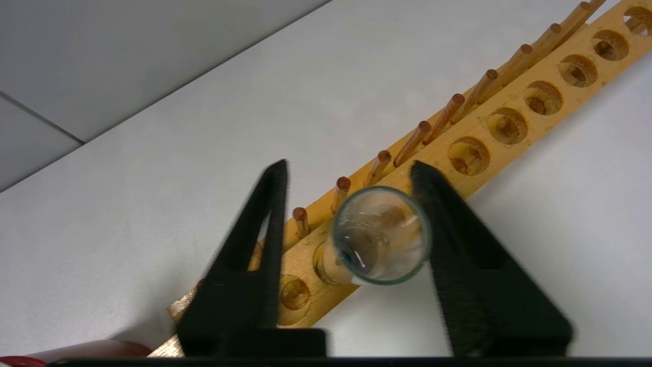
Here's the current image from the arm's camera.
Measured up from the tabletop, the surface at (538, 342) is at 17.9cm.
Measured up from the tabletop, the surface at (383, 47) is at 0.0cm.
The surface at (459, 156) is 8.0cm above the tabletop.
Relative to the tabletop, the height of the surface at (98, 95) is 3.4cm.
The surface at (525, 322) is 17.8cm above the tabletop.
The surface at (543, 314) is 17.7cm above the tabletop.
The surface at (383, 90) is 0.0cm above the tabletop.
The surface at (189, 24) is 5.2cm above the tabletop.
